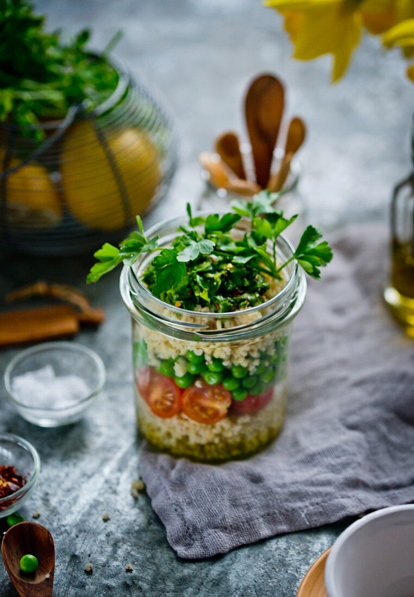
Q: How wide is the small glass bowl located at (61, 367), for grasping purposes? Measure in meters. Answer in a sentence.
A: The true width of the small glass bowl located at (61, 367) is 0.06 m.
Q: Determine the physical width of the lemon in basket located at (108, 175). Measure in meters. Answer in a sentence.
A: The span of the lemon in basket located at (108, 175) from edge to edge is 0.07 m.
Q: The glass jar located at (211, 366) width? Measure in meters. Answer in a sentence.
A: A grasp on the glass jar located at (211, 366) requires a jaw opening of about 0.08 m.
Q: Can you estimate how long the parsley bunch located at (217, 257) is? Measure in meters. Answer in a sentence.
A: In the real world, the longest dimension of the parsley bunch located at (217, 257) is about 0.13 m.
